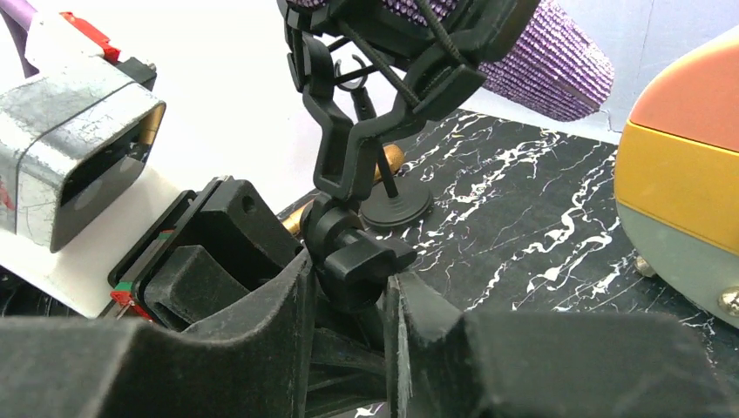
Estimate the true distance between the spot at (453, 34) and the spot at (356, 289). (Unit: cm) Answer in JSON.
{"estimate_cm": 7.7}
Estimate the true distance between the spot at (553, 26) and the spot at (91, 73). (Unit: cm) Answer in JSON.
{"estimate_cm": 15.2}
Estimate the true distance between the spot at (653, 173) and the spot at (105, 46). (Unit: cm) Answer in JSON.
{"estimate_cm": 35.5}
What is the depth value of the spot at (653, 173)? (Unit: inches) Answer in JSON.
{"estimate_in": 11.6}
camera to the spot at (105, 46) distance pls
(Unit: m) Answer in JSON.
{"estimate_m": 0.117}
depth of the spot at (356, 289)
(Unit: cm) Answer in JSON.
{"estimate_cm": 11.9}
